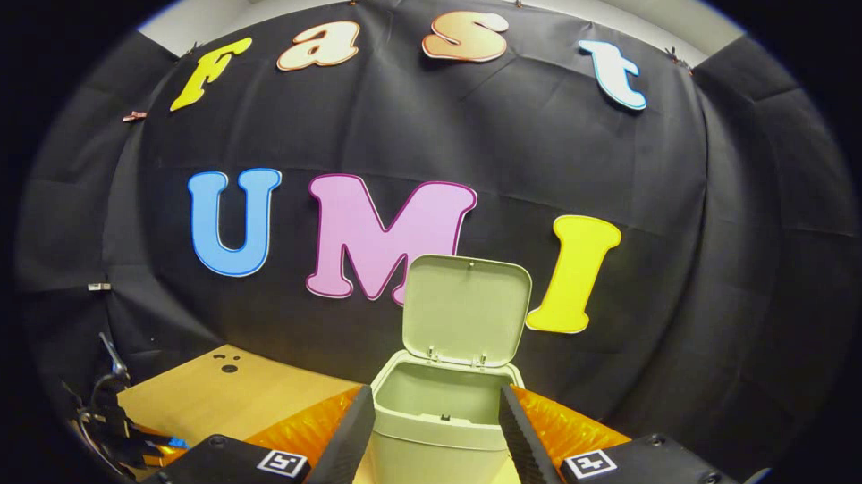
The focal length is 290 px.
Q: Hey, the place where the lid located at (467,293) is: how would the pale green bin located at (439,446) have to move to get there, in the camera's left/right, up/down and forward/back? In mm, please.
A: right by 43, then up by 190, then forward by 167
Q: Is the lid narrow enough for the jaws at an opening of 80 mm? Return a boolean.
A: false
